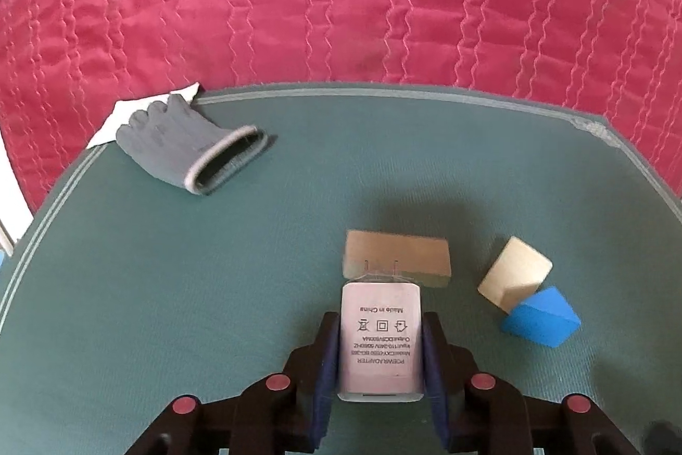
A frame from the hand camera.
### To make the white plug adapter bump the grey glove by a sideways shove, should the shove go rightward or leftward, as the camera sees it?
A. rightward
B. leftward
B. leftward

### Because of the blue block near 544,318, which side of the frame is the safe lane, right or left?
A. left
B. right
A. left

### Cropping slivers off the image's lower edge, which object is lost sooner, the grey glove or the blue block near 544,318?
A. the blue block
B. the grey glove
A. the blue block

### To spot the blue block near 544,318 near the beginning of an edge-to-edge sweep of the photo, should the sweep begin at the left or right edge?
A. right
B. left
A. right

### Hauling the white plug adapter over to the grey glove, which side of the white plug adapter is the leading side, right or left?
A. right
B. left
B. left

